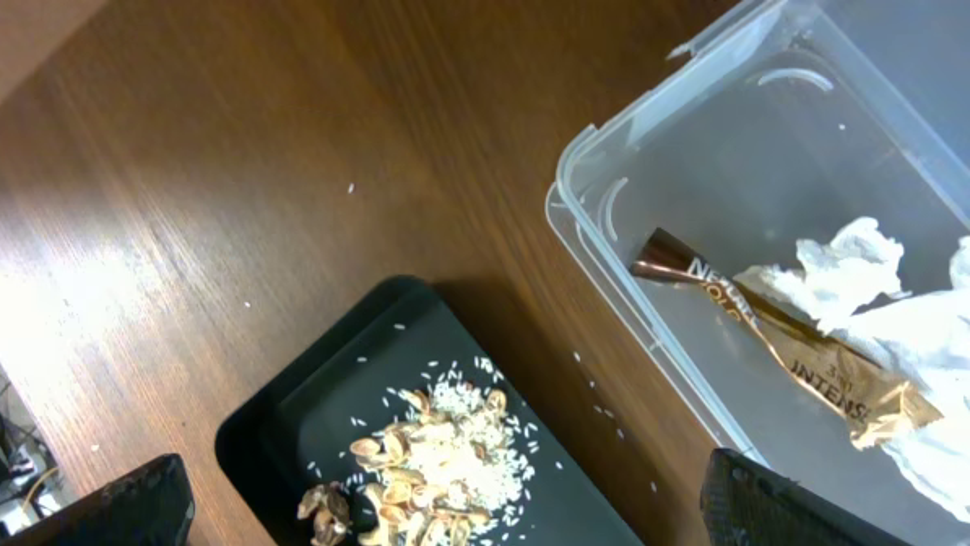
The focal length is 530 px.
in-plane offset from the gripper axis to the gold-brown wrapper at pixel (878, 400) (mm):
right: 223; down: 98
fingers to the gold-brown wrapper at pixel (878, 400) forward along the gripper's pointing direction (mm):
150
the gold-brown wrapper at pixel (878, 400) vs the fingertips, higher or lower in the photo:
higher
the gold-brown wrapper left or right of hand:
right
